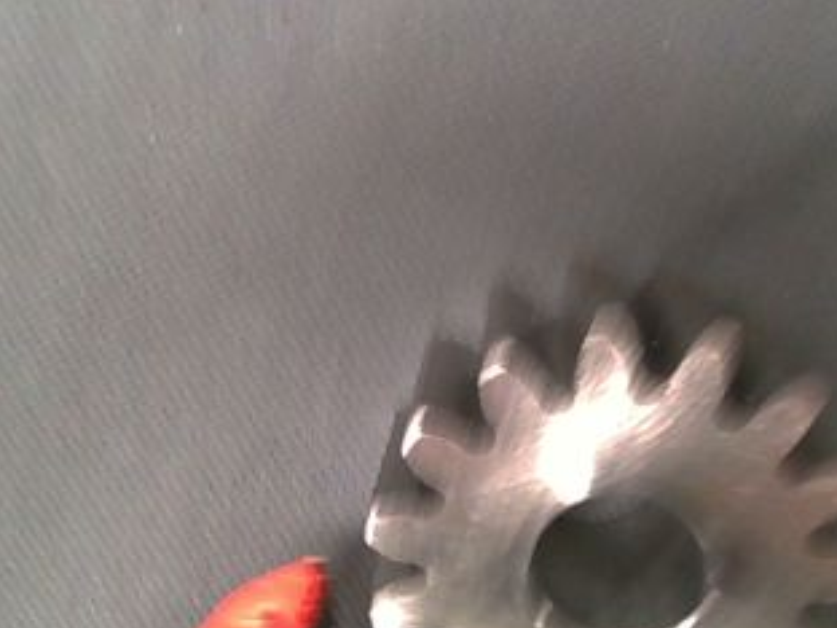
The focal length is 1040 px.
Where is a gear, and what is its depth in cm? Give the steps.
Location: (612, 436)
Edges: (398, 563), (825, 524)
Size in the image = √((825 − 398)² + (563 − 524)²) = 429 px
Real size ≈ 3.6 cm
Depth = focal length × real size / size in the image = 1040 × 3.6 / 429 = 8.7 cm
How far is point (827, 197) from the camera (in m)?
0.100
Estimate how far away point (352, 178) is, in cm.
9.9
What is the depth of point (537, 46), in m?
0.095
